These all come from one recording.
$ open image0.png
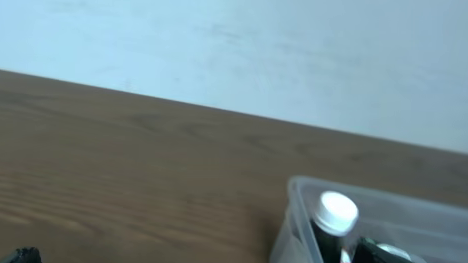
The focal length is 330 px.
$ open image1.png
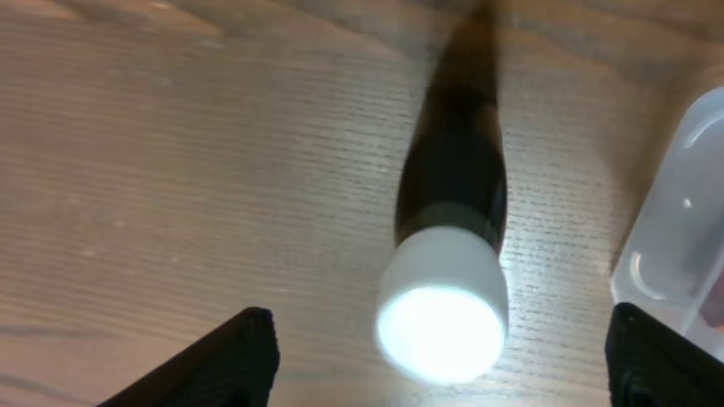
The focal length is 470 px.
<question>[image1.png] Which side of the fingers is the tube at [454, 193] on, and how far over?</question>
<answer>right by 0.7 cm</answer>
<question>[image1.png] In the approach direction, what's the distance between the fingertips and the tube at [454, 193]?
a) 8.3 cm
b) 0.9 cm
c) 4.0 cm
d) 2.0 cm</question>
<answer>c</answer>
